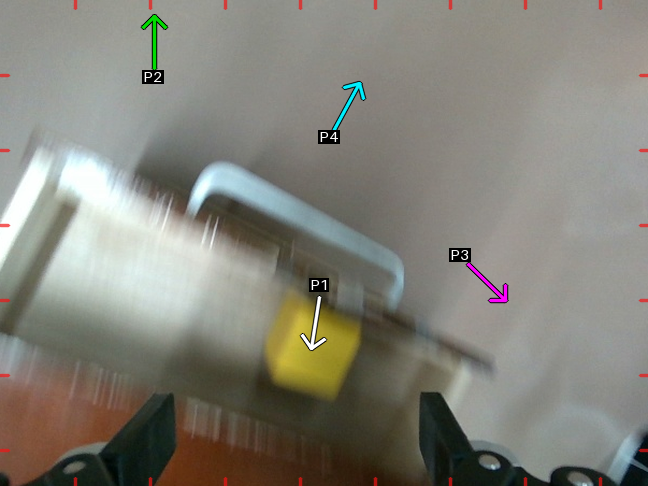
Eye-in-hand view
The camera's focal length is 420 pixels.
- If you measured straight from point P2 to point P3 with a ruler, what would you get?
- approximately 0.498 m
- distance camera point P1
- approximately 0.294 m
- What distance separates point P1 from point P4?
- approximately 0.287 m
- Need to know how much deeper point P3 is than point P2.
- approximately 0.146 m
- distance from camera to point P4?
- approximately 0.439 m
